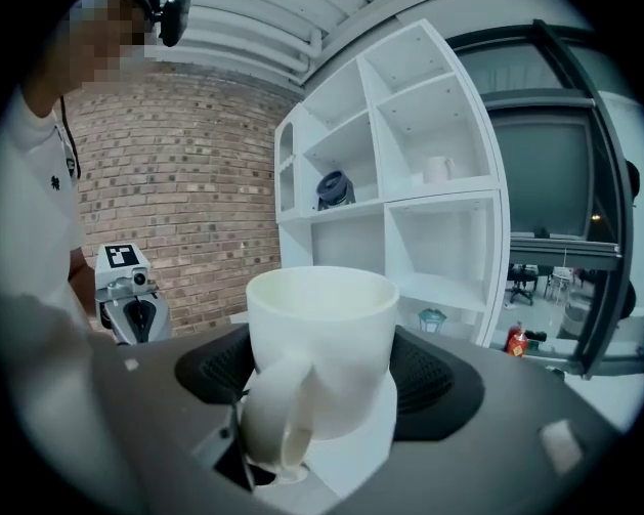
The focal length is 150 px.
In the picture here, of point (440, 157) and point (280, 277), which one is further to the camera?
point (440, 157)

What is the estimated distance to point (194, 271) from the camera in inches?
29.41

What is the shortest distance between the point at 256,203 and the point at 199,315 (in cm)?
80.7

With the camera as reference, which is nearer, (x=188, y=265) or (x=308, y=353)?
(x=308, y=353)

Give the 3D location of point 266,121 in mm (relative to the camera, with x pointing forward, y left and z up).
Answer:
(902, 422, 1027)

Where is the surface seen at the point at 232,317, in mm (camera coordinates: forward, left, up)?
(778, 505, -344)

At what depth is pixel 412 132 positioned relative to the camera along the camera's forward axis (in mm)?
457

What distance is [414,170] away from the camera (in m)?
0.520

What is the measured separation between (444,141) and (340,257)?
2.576 feet

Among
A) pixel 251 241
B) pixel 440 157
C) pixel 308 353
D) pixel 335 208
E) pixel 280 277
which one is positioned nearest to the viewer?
pixel 308 353

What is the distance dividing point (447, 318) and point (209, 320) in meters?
1.258

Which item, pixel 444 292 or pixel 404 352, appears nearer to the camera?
pixel 404 352

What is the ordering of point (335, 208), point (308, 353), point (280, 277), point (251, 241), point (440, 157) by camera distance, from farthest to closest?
point (251, 241), point (335, 208), point (440, 157), point (280, 277), point (308, 353)

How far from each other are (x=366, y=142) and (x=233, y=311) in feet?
3.979

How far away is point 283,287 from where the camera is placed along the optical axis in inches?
3.54

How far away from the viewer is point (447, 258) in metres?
0.530

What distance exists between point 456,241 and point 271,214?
1.066 m

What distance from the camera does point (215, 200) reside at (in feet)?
2.588

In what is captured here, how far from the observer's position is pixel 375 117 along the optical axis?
0.369 m

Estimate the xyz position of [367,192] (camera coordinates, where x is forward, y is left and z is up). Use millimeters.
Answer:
(714, -223, 320)

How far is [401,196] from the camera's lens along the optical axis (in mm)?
367

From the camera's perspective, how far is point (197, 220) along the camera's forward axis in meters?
0.736

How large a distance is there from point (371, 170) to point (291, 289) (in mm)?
778
